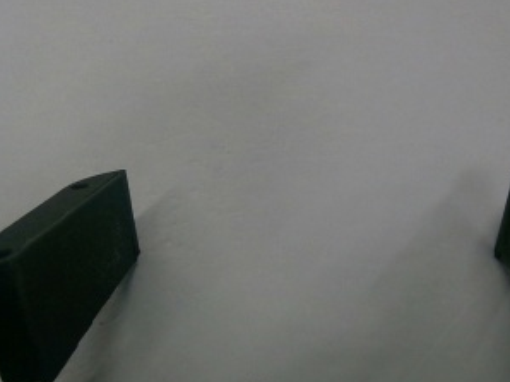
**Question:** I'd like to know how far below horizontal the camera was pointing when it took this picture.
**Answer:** ~65 degrees

